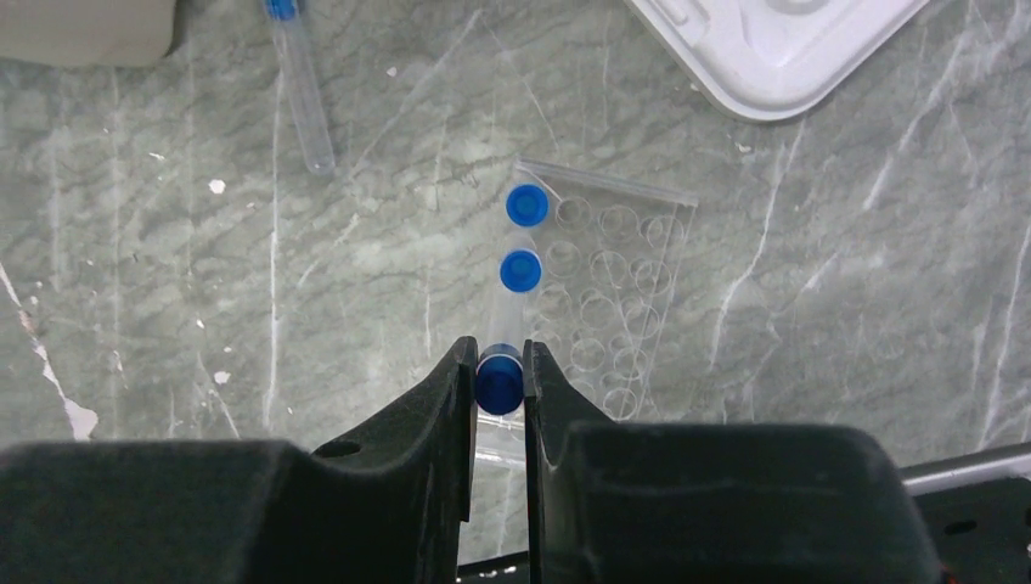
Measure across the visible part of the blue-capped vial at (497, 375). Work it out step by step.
Physical span ~ 1.9 cm
Endpoints: (495, 344), (501, 416)
Span in the image = sqrt((501 - 495)**2 + (416 - 344)**2) = 72 px
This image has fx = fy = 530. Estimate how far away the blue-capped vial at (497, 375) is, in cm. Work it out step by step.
Depth = focal length * physical span / span in the image = 530 * 1.9 / 72 = 14.0 cm
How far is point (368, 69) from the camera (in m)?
0.23
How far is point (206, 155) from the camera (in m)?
0.24
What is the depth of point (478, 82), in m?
0.23
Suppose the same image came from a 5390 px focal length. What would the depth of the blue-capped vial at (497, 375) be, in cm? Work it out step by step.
Depth = focal length * physical span / span in the image = 5390 * 1.9 / 72 = 142.2 cm
